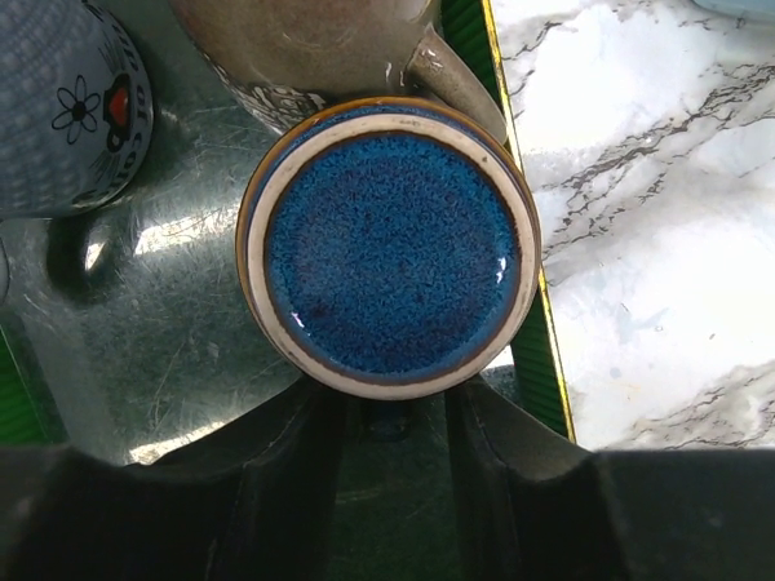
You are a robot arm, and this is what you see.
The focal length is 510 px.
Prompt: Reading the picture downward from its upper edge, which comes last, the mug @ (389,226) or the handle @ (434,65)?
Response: the mug

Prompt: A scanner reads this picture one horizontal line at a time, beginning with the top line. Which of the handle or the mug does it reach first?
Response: the handle

